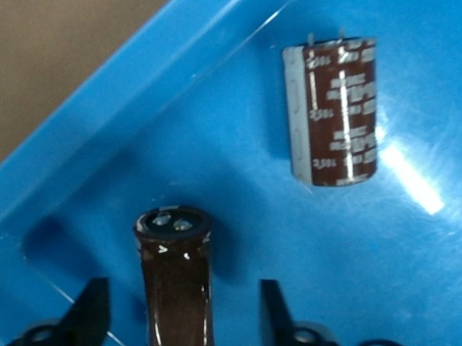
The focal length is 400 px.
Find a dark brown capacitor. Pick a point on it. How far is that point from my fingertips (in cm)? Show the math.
Where the fingertips would meet: pixel (183, 311), depth ≈ 16.4 cm
Dark brown capacitor: pixel (171, 234), depth ≈ 14.1 cm
Forward = object depth - fingertip depth = 14.1 - 16.4 = -2.3 cm
Right of the fingertips ≈ -0.3 cm
Down from the fingertips ≈ -3.6 cm
Total distance = sqrt(forward^2 + right^2 + down^2) = sqrt((-2.3)^2 + (-0.3)^2 + (-3.6)^2) = 4.3 cm
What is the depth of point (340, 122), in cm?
12.3
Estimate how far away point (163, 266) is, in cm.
13.9
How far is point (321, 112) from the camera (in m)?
0.123
